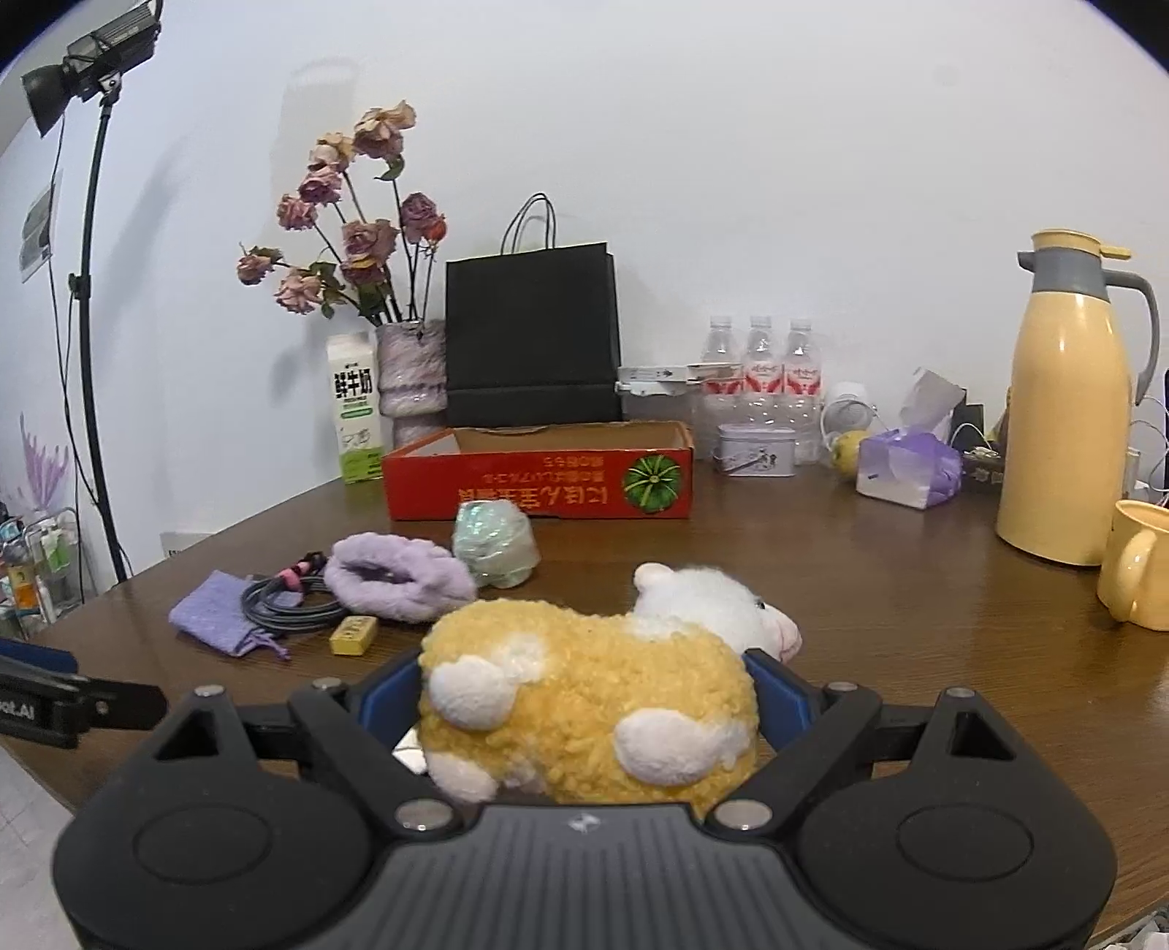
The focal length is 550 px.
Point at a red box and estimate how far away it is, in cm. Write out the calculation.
Pixel: (541, 476)
Edges: (383, 471), (692, 469)
Apparent size = √((692 - 383)² + (471 - 469)²) = 309 px
Actual size ≈ 32.7 cm
Distance = focal length · actual size / apparent size = 550 · 32.7 / 309 = 58.2 cm
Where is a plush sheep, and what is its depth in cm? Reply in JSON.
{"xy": [592, 701], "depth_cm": 11.3}
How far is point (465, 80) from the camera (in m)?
0.72
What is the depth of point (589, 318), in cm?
72.0
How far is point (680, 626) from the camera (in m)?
0.13
